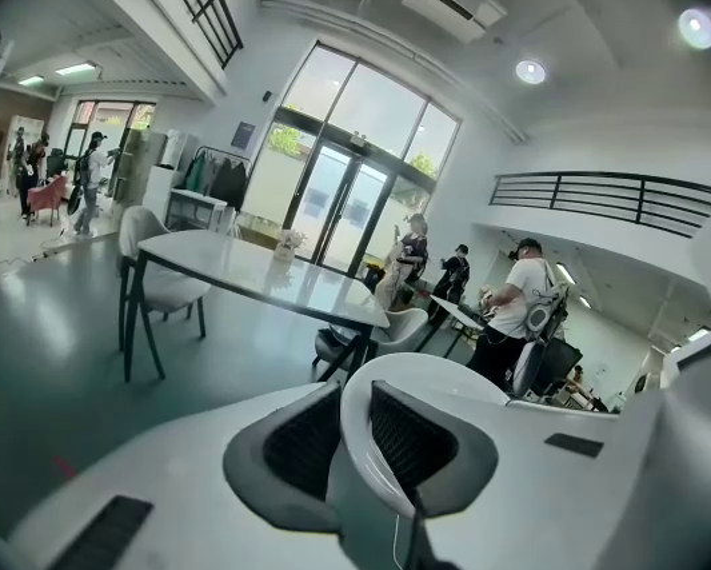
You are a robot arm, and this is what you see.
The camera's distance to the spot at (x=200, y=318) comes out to 1.13 m.
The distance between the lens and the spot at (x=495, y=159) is 3.71 m.
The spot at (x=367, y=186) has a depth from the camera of 3.68 m.
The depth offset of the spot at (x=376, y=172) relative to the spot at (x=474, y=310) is 1.80 m.
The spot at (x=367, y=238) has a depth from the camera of 3.98 m.
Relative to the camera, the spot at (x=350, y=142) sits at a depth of 3.27 m.
